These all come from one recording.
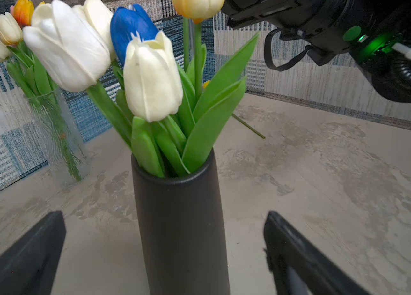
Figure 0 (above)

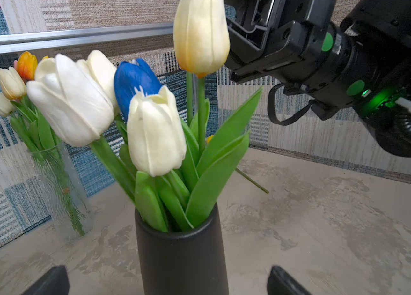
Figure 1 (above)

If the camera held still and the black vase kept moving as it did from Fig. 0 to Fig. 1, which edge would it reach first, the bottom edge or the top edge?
the bottom edge
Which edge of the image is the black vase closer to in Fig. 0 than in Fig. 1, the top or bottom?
top
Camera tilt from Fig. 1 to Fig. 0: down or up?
down
